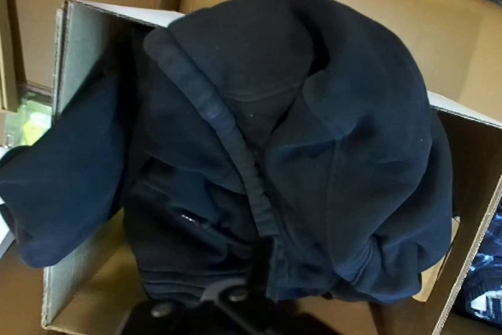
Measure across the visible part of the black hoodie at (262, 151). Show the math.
Actual size ≈ 36.0 cm
Endpoints: (7, 157), (449, 148)
Size in pixels = √((449 - 7)² + (157 - 148)²) = 442 px
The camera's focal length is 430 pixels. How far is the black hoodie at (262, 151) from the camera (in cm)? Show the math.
Depth = focal length × actual size / size in pixels = 430 × 36.0 / 442 = 35.0 cm
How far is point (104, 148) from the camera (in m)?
0.402
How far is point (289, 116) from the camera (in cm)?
31.4
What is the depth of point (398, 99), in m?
0.292
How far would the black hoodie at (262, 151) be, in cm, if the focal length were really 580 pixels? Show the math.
Depth = focal length × actual size / size in pixels = 580 × 36.0 / 442 = 47.2 cm
